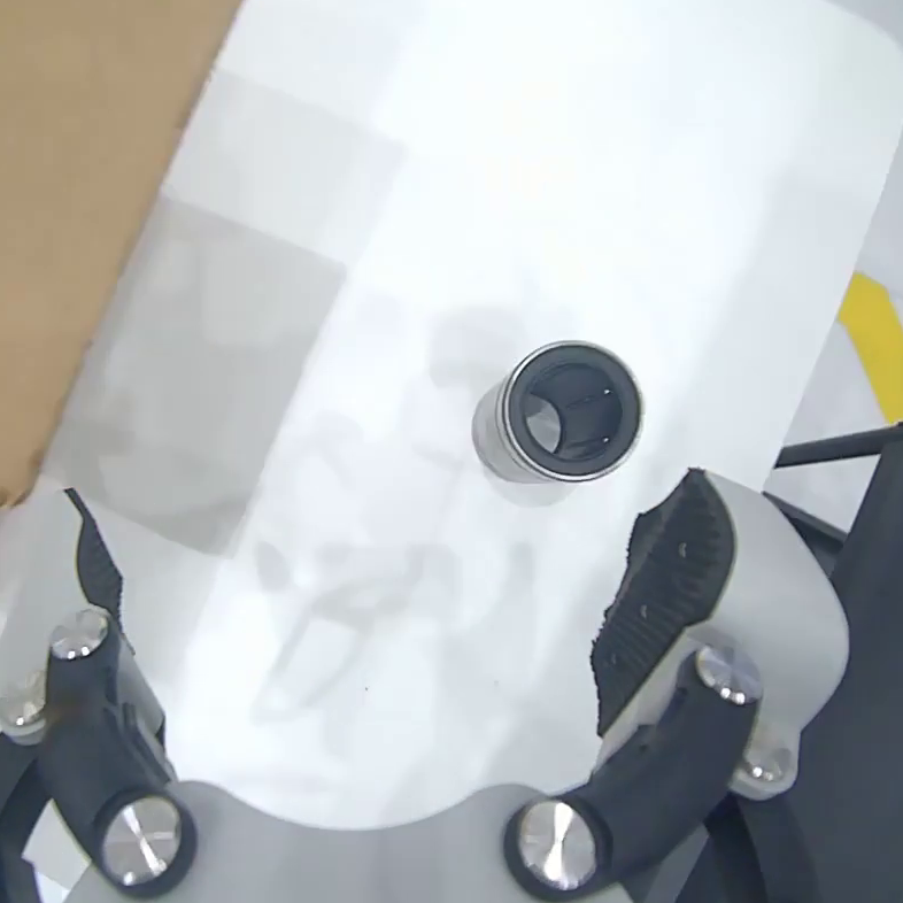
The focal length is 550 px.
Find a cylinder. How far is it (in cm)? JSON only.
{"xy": [563, 416], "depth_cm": 24.1}
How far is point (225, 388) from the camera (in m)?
0.27
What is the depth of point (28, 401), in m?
0.12
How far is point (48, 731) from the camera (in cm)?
7.2
